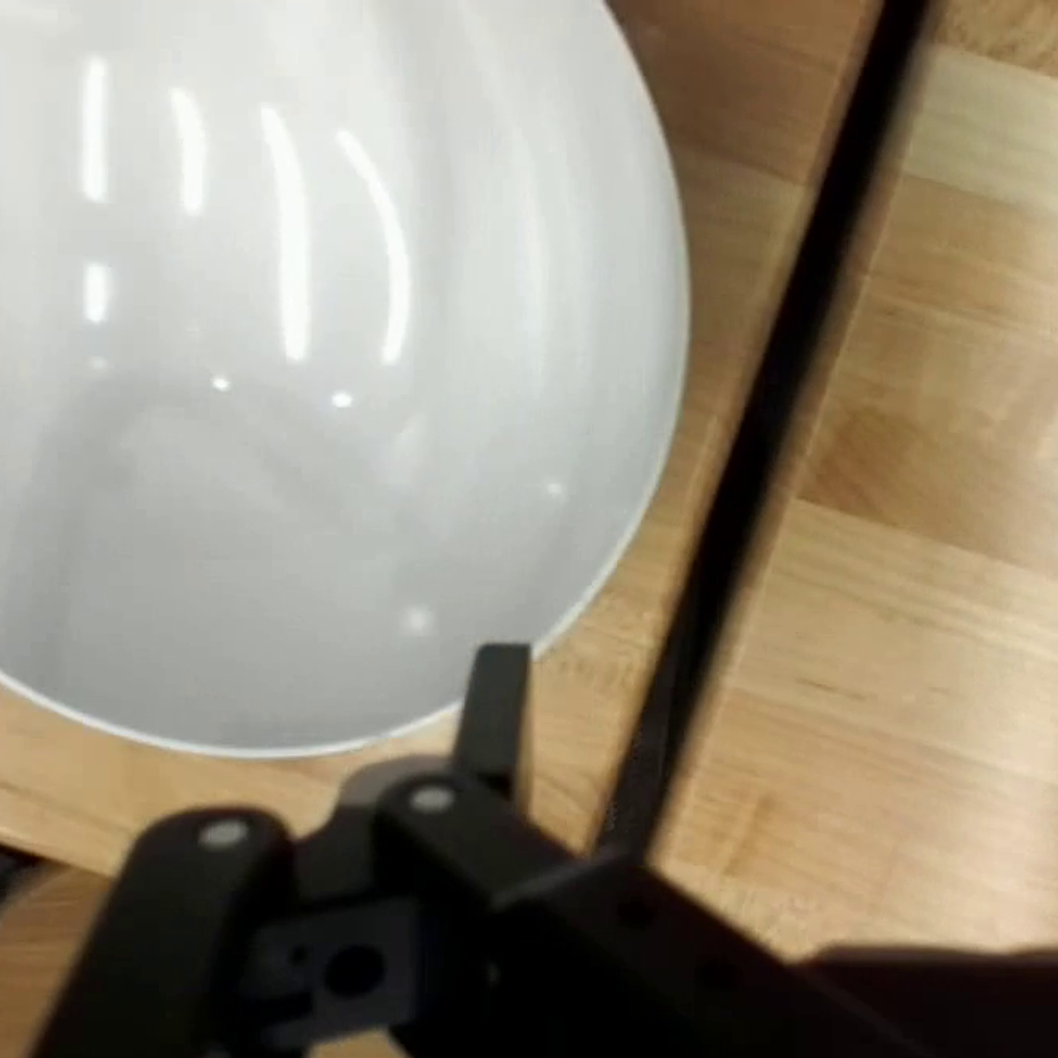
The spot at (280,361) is 0.020m above the table.
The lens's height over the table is 0.282m.
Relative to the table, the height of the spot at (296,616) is 0.043m.
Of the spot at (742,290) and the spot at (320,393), the spot at (320,393) is higher.
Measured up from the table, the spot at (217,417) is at 0.023m.
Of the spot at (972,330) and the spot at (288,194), the spot at (972,330) is lower.
